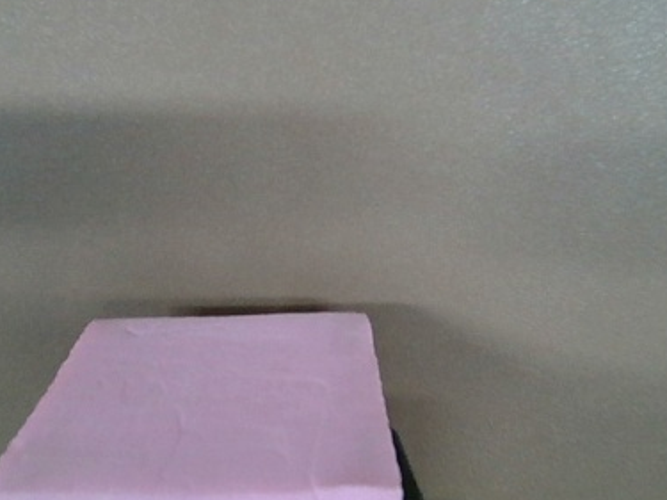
In this photo, of the spot at pixel (200, 38) and the pink block at (194, 433), the one closer to the camera is the pink block at (194, 433).
In camera coordinates, the spot at pixel (114, 392) has a depth of 12.5 centimeters.
From where the picture was taken, the spot at pixel (409, 223) is about 16.9 centimeters away.
